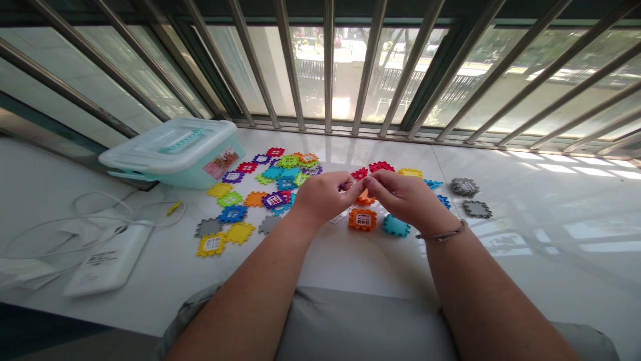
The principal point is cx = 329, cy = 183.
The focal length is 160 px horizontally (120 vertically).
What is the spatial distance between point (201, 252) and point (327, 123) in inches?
22.25

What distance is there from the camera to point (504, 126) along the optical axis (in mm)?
608

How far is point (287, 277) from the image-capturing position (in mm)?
203

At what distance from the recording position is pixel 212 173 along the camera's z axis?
394 mm

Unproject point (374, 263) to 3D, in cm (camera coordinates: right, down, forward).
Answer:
(7.8, 18.6, 27.1)

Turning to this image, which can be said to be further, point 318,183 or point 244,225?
point 244,225

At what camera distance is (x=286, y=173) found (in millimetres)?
435

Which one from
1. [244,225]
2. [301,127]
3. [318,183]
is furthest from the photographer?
[301,127]

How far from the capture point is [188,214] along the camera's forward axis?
35.5 cm

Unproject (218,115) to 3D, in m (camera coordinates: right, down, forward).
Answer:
(-0.431, -0.341, 0.594)

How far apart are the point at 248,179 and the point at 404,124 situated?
584 mm

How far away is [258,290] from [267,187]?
28.0 centimetres

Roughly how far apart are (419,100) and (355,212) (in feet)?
1.672

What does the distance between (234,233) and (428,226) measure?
1.179ft

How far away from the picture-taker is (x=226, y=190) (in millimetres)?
402

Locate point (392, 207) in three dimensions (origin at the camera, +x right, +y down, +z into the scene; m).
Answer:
(0.092, 0.048, 0.229)

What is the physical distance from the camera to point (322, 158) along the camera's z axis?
2.431 ft

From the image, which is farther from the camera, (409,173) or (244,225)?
(409,173)

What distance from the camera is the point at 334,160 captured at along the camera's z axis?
29.19 inches

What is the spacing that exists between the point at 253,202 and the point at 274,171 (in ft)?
0.415

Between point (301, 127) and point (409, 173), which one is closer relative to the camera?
point (409, 173)

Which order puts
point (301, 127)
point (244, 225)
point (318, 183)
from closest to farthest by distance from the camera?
point (318, 183)
point (244, 225)
point (301, 127)

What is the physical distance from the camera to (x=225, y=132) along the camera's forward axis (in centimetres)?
38.6
